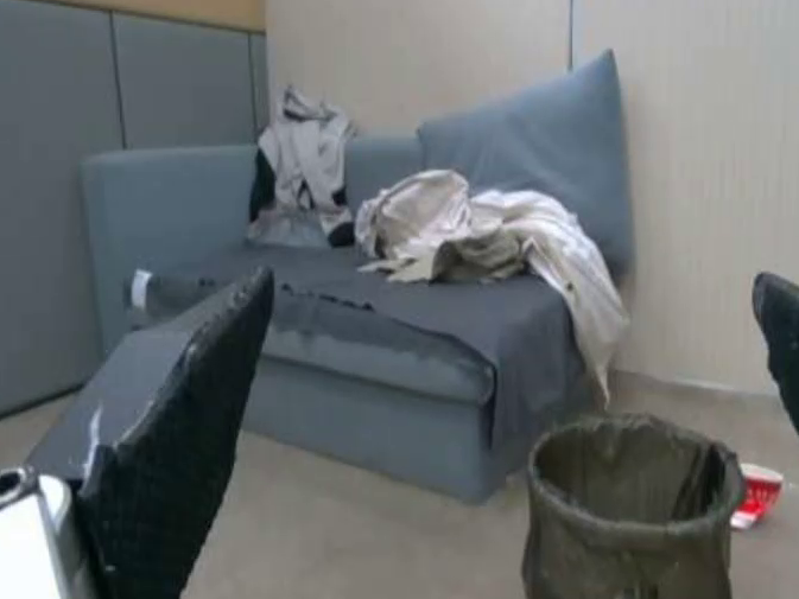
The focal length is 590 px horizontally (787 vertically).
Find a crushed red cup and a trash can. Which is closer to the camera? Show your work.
Crushed red cup: at (762, 483), depth ≈ 103.3 cm
Trash can: at (635, 495), depth ≈ 78.7 cm
Compare the depths: 78.7 < 103.3
Closer to the camera: trash can
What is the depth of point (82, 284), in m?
1.806
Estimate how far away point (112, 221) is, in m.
1.725
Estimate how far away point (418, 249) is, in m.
1.589
